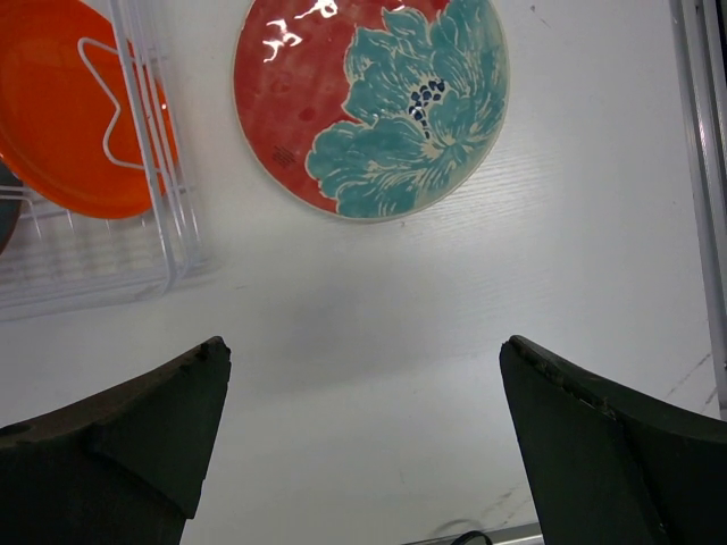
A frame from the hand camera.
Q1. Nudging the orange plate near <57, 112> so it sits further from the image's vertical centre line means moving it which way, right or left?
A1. left

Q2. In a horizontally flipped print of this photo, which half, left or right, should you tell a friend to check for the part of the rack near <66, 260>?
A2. right

